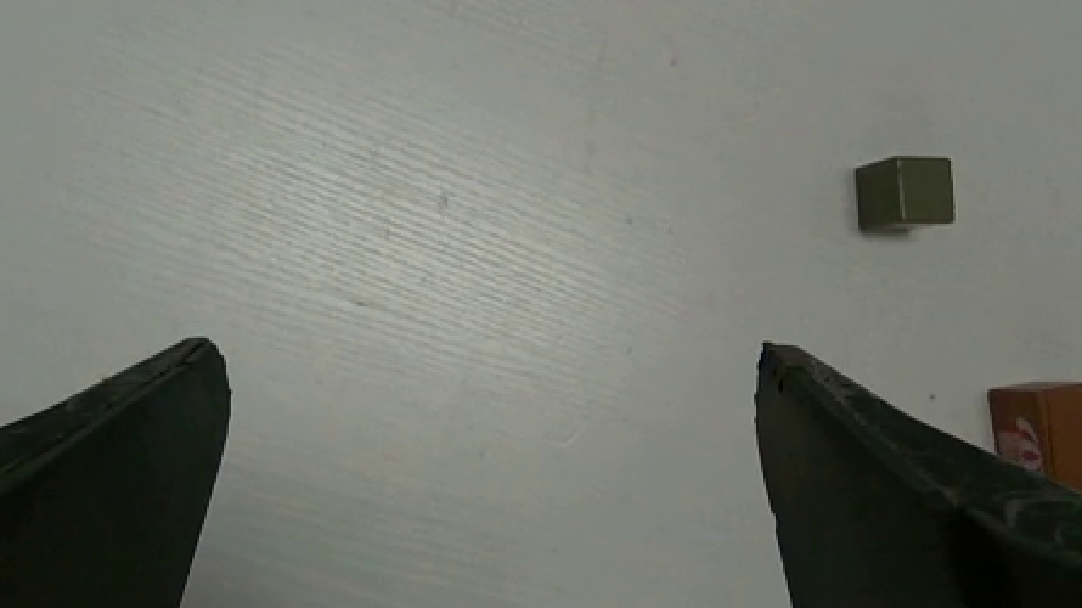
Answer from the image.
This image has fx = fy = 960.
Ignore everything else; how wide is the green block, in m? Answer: 0.039m
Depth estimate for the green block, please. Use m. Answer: 0.406m
